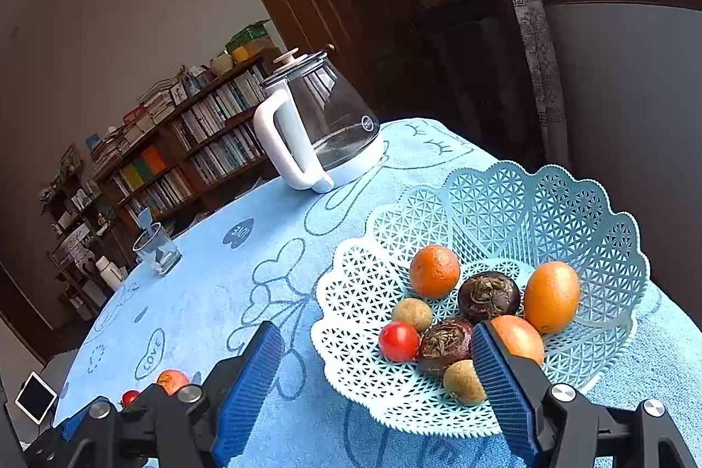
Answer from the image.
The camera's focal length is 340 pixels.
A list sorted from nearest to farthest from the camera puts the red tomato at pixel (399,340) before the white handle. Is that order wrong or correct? Correct
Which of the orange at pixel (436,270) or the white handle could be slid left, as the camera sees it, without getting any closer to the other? The white handle
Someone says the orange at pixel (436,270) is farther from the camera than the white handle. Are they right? No
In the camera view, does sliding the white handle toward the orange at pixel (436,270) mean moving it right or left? Right
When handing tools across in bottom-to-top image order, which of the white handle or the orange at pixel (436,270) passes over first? The orange
